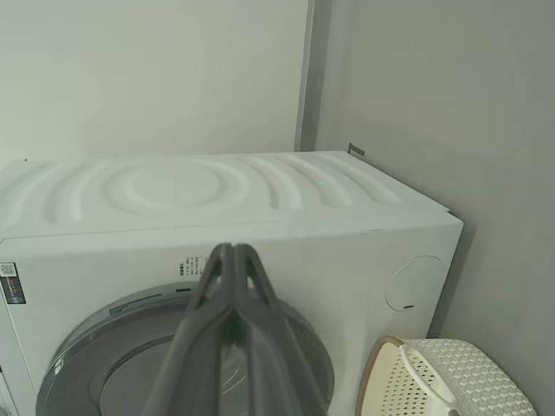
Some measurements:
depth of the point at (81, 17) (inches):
33.4
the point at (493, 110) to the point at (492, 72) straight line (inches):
2.0
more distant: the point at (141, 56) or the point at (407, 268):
point at (141, 56)
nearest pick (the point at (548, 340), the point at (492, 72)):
point at (548, 340)
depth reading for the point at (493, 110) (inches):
21.3
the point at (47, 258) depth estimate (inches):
15.4
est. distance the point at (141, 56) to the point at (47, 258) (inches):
26.7
